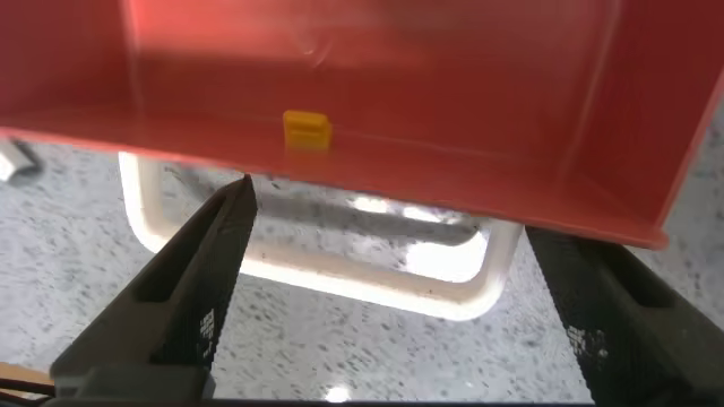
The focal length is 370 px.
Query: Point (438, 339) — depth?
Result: I'd estimate 18.3 centimetres.
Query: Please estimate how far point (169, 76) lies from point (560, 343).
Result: Roughly 21.4 centimetres.
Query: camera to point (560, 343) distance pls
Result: I'd estimate 17.1 centimetres.
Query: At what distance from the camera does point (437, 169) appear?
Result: Its depth is about 12.2 centimetres.
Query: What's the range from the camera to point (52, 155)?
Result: The depth is 19.5 centimetres.
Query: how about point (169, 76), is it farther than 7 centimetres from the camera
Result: Yes.
